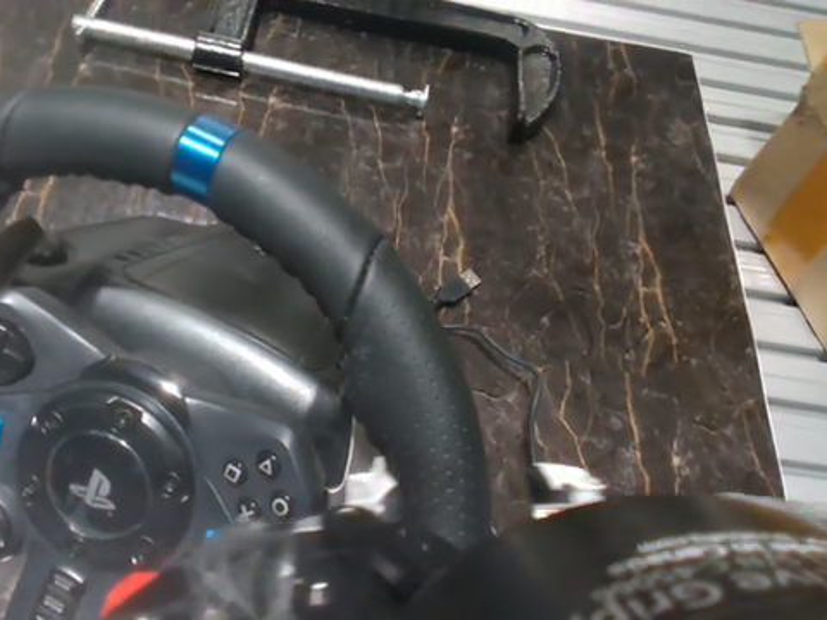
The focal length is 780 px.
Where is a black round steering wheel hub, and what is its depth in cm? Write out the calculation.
Pixel: (104, 455)
Endpoints: (105, 383), (105, 567)
Apparent size = 567 - 383 = 184 px
Physical size: about 7.0 cm
Distance = focal length * physical size / apparent size = 780 * 7.0 / 184 = 29.7 cm
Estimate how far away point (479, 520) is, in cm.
24.0
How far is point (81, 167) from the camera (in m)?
0.245
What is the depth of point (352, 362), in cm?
23.7
